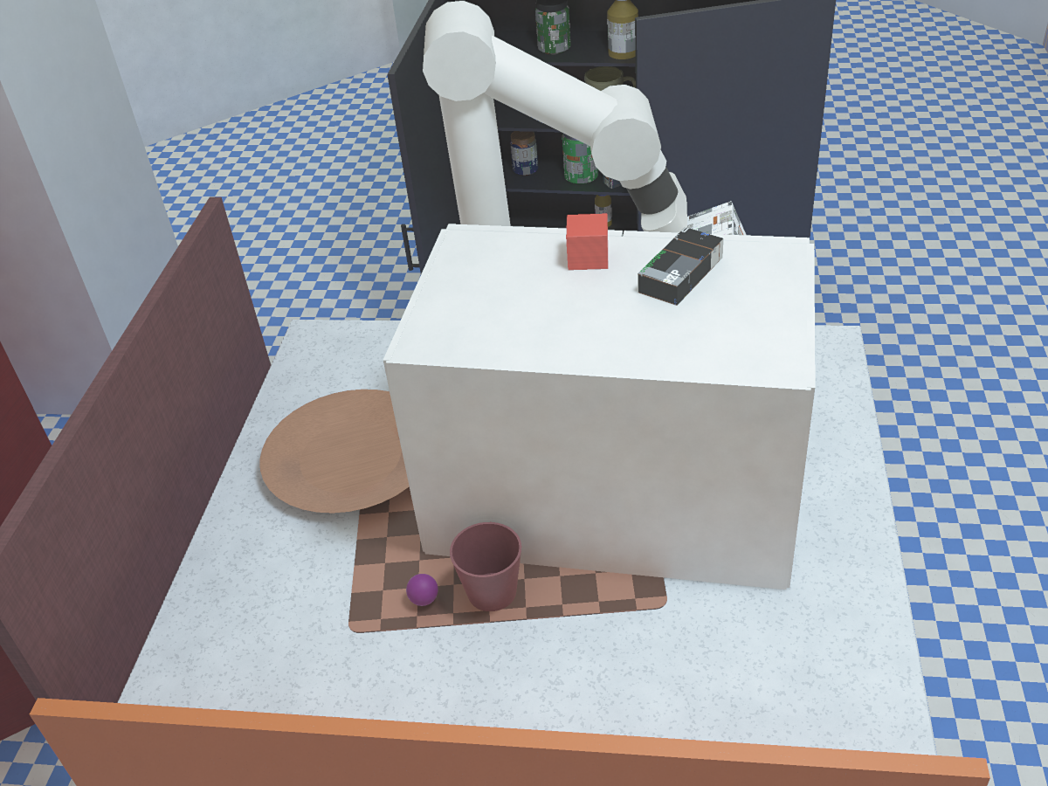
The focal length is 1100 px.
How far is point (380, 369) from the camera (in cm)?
174.5
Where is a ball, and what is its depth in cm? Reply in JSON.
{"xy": [422, 589], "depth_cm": 135.3}
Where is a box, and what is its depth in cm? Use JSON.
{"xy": [680, 265], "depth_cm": 127.7}
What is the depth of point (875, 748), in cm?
118.7
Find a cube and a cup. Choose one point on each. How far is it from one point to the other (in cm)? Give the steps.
Cube: at (587, 242), depth ≈ 131.0 cm
Cup: at (485, 558), depth ≈ 139.2 cm
Offset in the image plane ≈ 40.9 cm
Depth offset = 139.2 - 131.0 = 8.2 cm
Total distance = sqrt(offset in the image plane^2 + depth offset^2) = sqrt(40.9^2 + 8.2^2) = 41.7 cm
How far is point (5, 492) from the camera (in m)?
2.327
